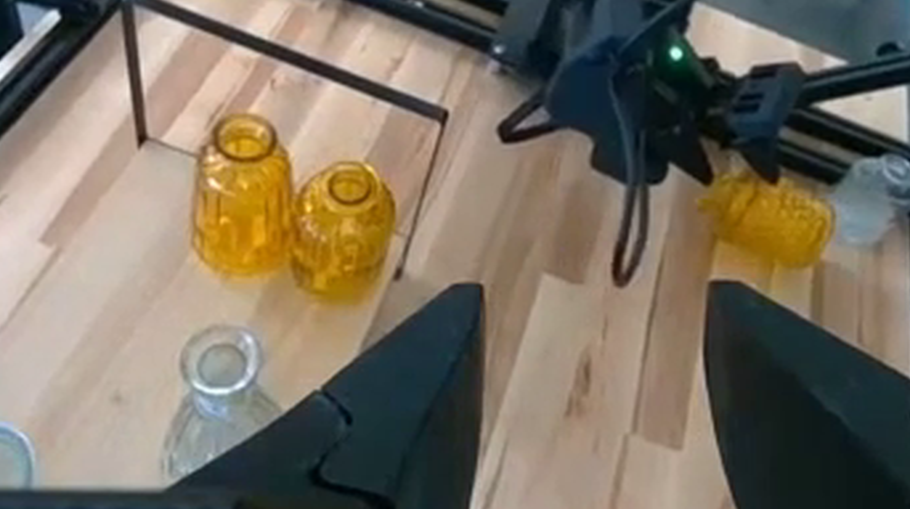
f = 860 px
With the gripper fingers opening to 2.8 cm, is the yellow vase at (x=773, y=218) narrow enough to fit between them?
No
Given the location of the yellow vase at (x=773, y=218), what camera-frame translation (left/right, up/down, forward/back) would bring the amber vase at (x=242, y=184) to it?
Right: 36.3 cm, down: 3.0 cm, forward: 20.5 cm
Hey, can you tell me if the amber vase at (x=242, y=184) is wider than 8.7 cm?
No
